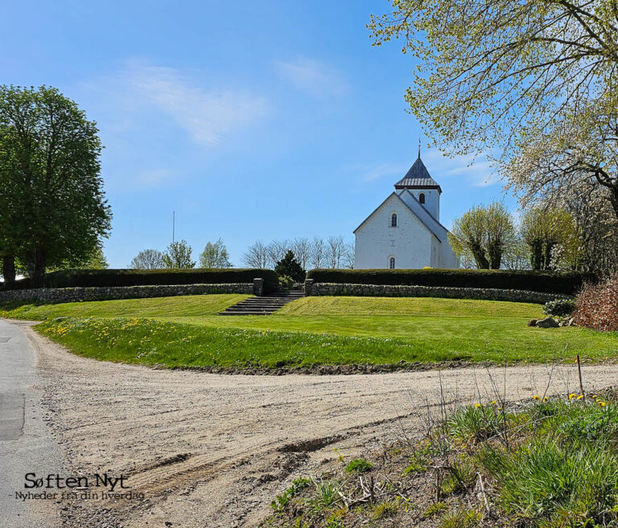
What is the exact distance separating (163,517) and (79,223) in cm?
4009

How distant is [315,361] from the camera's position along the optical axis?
1086cm

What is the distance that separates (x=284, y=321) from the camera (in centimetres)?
2033

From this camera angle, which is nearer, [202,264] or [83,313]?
[83,313]

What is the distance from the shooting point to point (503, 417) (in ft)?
14.6

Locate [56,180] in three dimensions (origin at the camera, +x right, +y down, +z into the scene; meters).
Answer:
(-21.23, -7.04, 39.69)

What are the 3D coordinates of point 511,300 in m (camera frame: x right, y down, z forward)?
(13.52, 2.47, 31.50)

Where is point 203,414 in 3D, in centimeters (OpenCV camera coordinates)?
(-150, 213, 668)

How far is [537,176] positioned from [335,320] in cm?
1125

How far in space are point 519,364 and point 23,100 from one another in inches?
1684

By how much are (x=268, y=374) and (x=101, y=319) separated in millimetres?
11585

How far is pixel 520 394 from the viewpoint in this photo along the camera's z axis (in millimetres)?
6414

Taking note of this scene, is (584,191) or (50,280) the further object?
(50,280)

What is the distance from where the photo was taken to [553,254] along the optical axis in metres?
39.4

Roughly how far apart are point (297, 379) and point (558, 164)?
57.3 ft

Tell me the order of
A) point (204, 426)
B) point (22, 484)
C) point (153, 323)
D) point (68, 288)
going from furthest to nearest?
point (68, 288)
point (153, 323)
point (204, 426)
point (22, 484)

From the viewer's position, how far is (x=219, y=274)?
36250mm

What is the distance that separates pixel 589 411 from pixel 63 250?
1734 inches

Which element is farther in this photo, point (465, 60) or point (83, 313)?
point (83, 313)

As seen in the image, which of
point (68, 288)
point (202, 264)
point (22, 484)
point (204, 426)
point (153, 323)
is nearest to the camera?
point (22, 484)

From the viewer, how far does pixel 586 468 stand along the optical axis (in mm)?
3080

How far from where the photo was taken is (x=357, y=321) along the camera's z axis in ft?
68.6

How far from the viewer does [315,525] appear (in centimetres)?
346
